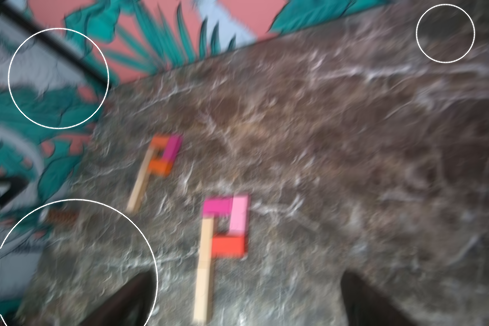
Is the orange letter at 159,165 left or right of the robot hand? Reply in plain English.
With the gripper as reference, the orange letter at 159,165 sits to the left.

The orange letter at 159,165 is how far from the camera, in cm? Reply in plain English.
The camera is separated from the orange letter at 159,165 by 44.8 cm.

